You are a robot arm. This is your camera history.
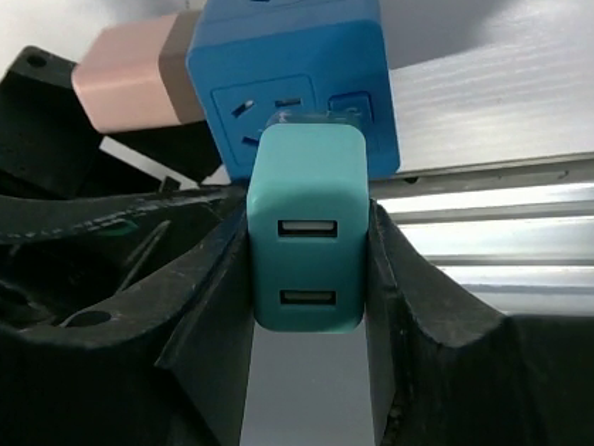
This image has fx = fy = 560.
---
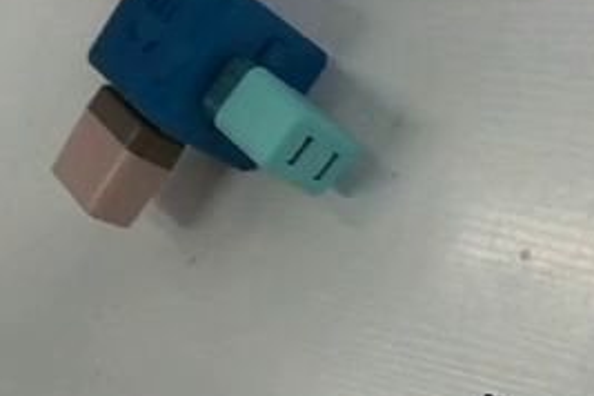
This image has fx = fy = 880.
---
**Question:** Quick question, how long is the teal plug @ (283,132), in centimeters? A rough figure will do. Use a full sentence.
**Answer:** At full length, the teal plug @ (283,132) measures close to 6 centimetres.

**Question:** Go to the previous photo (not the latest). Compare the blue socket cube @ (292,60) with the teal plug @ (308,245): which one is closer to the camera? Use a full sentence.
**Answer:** Of the blue socket cube @ (292,60) and the teal plug @ (308,245), the camera is closer to the teal plug.

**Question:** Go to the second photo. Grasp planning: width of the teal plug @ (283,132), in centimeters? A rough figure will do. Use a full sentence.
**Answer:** The real-world width of the teal plug @ (283,132) is close to 3 centimetres.

